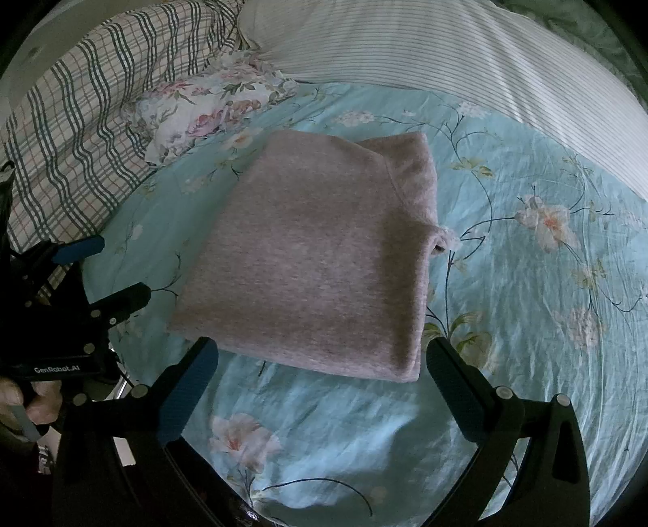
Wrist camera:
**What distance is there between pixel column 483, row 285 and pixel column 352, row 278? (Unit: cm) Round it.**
13 centimetres

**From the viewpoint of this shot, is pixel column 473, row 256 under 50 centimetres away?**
Yes

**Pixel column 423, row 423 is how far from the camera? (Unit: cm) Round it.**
14 centimetres

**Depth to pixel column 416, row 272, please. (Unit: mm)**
161 millimetres

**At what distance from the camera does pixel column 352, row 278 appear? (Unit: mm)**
189 millimetres

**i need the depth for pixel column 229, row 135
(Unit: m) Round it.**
0.47 metres

